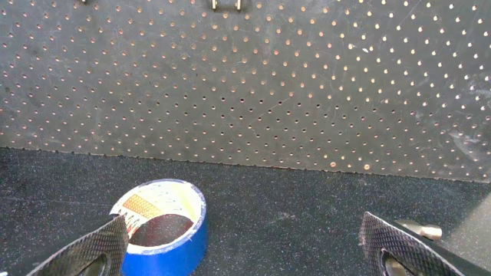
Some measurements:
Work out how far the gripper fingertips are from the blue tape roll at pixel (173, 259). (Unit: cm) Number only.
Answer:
14.1
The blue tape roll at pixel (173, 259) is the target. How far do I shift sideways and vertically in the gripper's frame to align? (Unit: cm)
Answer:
6.1 left; 11.2 down
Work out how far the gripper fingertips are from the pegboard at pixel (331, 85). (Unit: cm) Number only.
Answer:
27.6
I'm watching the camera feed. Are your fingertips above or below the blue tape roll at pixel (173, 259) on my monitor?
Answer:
above
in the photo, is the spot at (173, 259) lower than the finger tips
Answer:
yes
